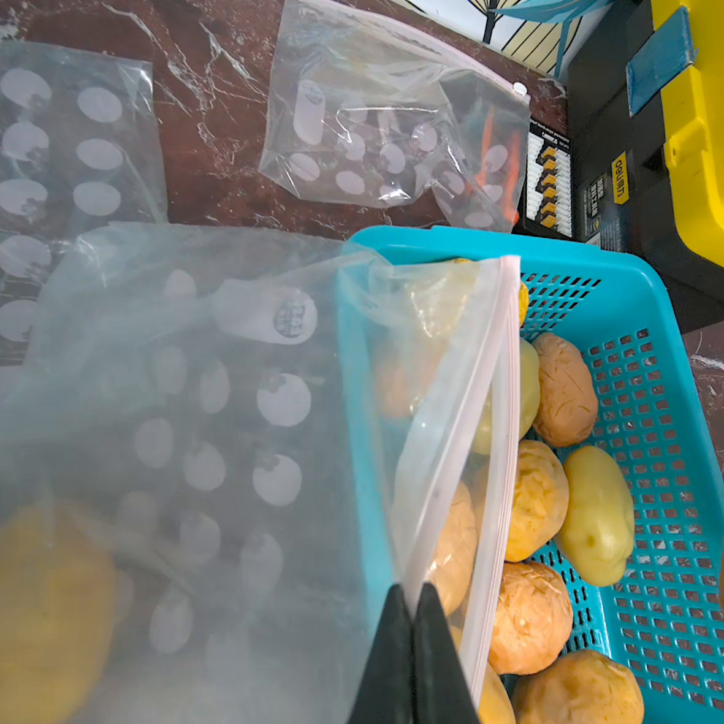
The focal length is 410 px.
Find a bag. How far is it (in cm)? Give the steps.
Location: (393, 118)
Opposite edges: (269, 91), (526, 136)
Span in pixels = √((526 - 269)² + (136 - 91)²) = 261 px
Physical span ≈ 25.1 cm
Depth = focal length · physical span / span in pixels = 410 · 25.1 / 261 = 39.4 cm
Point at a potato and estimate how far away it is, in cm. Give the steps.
Location: (593, 540)
Opposite edges: (567, 513), (634, 520)
Span in pixels = √((634 - 567)² + (520 - 513)²) = 67 px
Physical span ≈ 4.6 cm
Depth = focal length · physical span / span in pixels = 410 · 4.6 / 67 = 28.1 cm
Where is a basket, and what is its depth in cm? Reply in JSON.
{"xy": [655, 621], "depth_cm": 30.8}
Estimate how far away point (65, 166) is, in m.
0.27
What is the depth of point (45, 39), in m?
0.29
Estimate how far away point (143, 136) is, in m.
0.30
